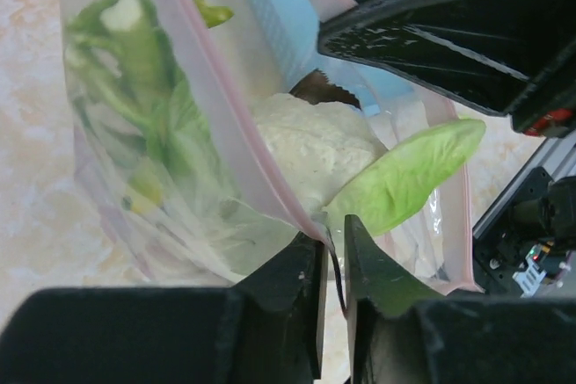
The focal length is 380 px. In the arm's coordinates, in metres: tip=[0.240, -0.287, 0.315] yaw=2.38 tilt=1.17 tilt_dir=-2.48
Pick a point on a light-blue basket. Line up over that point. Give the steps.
Light-blue basket: at (284, 11)
Spot straight below the gripper: (330, 225)
Error right in the image ≈ 0.014 m, ignoring height (the point only appears left of the landing spot because of the viewpoint)
Error up in the image ≈ 0.262 m
Image right, in the arm's axes = (cos(yaw), sin(yaw)) = (cos(2.38), sin(2.38)) = (-0.724, 0.690)
Image up, in the arm's axes = (-sin(yaw), cos(yaw)) = (-0.690, -0.724)
Move = error right × image right + error up × image up = 0.014 × (-0.724, 0.690) + 0.262 × (-0.690, -0.724) = (-0.191, -0.180) m
New position = tip + move = (0.240, -0.287) + (-0.191, -0.180) = (0.049, -0.467) m
Length of the move = √((-0.191)² + (-0.180)²) = 0.262 m
Lined up to begin with (within 0.02 m)? 0.262 ≥ 0.02, so no
